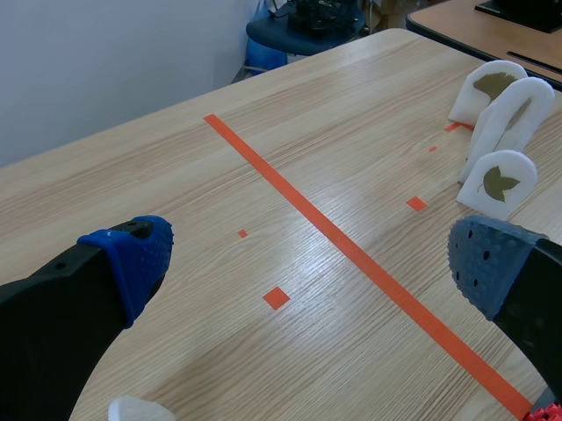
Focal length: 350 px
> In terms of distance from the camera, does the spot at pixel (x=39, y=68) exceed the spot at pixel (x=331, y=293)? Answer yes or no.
Yes.
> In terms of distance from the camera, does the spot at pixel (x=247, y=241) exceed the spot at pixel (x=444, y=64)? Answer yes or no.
No.
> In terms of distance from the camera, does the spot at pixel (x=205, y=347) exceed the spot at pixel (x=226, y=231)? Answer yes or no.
No.
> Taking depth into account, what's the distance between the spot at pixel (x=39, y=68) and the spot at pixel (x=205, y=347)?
About 79.5 cm.
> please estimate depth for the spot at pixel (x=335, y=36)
About 154.3 cm.
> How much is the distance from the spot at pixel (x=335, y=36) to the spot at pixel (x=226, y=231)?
About 144.2 cm.
